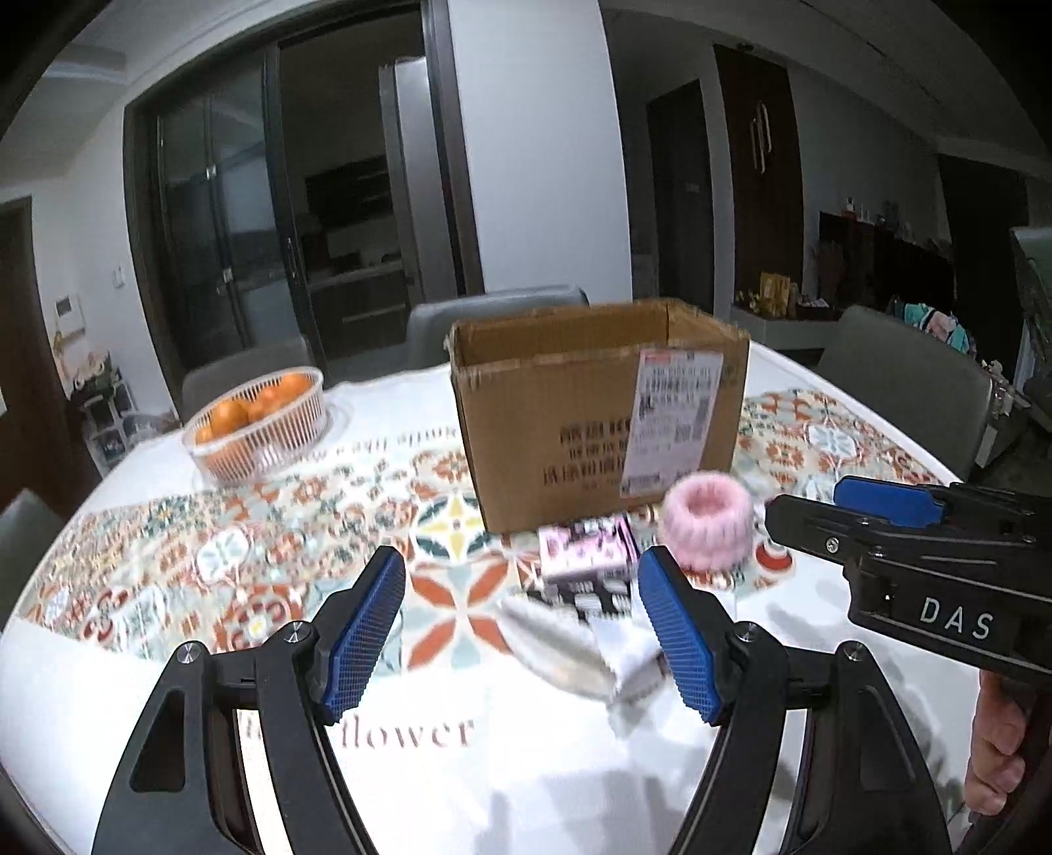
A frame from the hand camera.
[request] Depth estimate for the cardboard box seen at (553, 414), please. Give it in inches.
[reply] The depth is 11.2 inches.
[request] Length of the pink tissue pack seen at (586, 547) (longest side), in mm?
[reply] It's 70 millimetres long.
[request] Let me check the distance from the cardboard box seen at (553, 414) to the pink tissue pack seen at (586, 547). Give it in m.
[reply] Straight line: 0.099 metres.
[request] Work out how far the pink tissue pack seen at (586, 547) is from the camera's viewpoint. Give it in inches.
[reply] It's about 11.2 inches away.
